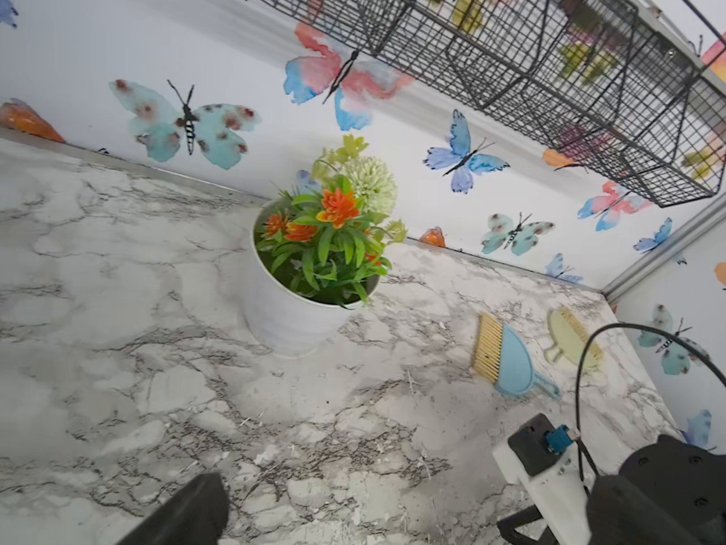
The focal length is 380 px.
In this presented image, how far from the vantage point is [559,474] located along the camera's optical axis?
251 millimetres

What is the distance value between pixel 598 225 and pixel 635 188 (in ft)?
0.902

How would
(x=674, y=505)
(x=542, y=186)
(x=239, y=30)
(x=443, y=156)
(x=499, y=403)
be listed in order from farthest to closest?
(x=542, y=186)
(x=443, y=156)
(x=499, y=403)
(x=239, y=30)
(x=674, y=505)

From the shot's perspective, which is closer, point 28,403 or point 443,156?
point 28,403

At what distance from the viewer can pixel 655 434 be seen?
24.16 inches

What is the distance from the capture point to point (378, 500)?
37.0cm

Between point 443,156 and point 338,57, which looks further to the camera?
point 443,156

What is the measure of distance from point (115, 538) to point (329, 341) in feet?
0.770

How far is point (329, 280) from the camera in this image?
32.6cm

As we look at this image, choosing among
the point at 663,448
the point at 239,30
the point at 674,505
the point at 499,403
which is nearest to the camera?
the point at 674,505

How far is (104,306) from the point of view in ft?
1.238

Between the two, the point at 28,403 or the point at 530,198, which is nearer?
the point at 28,403

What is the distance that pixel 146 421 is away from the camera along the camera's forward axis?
33.7cm

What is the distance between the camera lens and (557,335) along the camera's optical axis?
645 millimetres

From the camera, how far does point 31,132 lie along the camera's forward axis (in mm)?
475

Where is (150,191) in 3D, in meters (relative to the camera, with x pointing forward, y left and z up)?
(0.474, 0.242, 0.088)

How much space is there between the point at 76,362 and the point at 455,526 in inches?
14.76

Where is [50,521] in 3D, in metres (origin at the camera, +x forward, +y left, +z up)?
(0.281, 0.207, -0.156)

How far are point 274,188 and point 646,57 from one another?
0.509 m

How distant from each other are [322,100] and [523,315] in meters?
0.462

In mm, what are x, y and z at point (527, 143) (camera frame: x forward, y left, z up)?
(559, -254, 185)

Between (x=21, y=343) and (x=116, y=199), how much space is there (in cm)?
17.1

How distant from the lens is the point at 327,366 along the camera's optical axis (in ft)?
1.422
